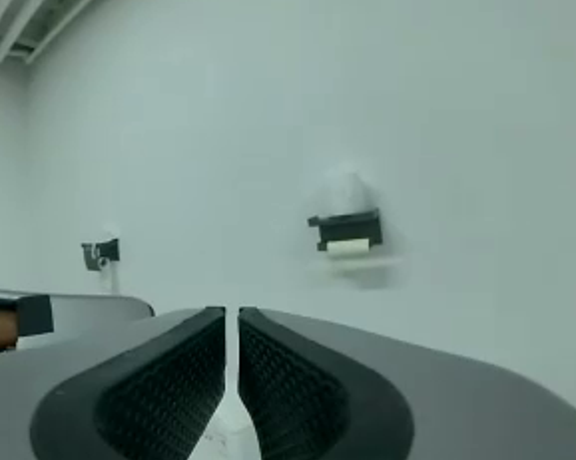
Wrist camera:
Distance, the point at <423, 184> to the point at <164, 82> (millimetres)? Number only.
1025
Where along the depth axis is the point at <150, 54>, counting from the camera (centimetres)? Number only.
106.8
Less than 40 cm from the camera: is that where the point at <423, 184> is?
No
